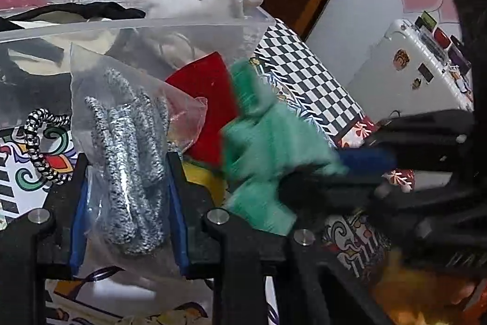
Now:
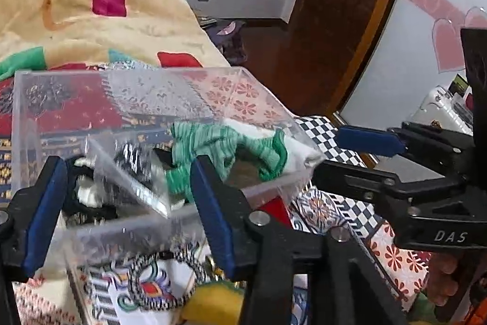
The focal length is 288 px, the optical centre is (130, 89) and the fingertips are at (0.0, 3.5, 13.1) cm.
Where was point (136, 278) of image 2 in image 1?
[39, 147]
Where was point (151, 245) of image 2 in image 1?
[59, 106]
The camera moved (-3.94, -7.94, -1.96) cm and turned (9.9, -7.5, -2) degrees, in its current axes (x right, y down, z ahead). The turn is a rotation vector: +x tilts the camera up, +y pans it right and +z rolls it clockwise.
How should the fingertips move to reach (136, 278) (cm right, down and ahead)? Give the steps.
In image 1: (39, 147)
Lens distortion: too large to triangulate
Estimated depth: about 18.4 cm
Right of the camera: about 0.4 cm
Down from the camera: about 14.3 cm
Offset = (right, down, depth) - fingertips = (0.4, 14.3, 18.4) - (0.0, 3.5, 13.1) = (0.4, 10.8, 5.3) cm
Is that point where the fingertips would close? no
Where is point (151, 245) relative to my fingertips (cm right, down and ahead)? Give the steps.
In image 1: (59, 106)
Lens distortion: too large to triangulate
Estimated depth: about 18.8 cm
Right of the camera: about 1.6 cm
Down from the camera: about 11.4 cm
Offset = (right, down, depth) - fingertips = (1.6, 11.4, 18.8) - (0.0, 3.5, 13.1) = (1.6, 7.9, 5.7) cm
Is that point where the fingertips would close? no
